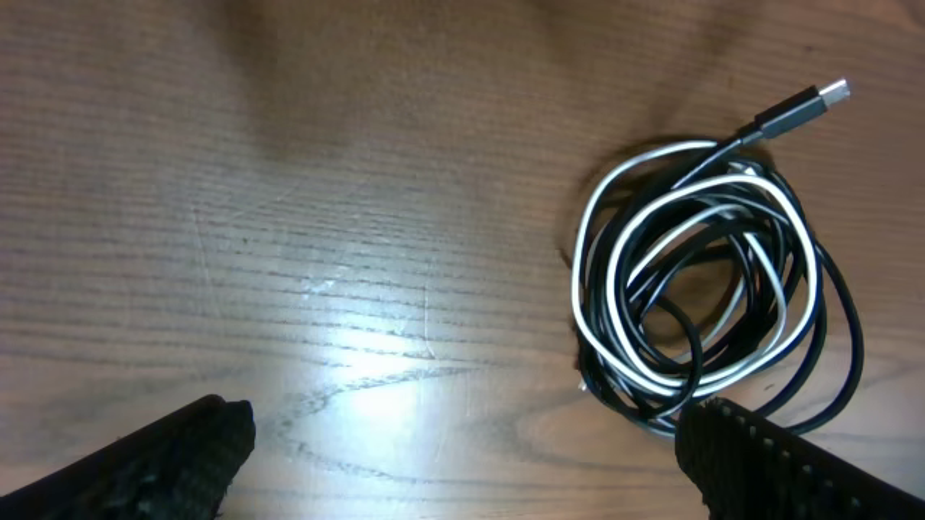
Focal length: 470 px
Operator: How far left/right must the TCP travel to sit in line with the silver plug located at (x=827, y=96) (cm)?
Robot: right by 11.7 cm
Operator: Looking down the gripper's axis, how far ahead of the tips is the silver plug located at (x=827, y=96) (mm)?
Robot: roughly 88 mm
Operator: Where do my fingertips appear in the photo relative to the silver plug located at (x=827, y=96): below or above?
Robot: below
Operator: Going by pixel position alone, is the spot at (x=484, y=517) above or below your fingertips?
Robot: below
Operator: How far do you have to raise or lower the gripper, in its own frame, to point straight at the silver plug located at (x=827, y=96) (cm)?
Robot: up by 5.4 cm
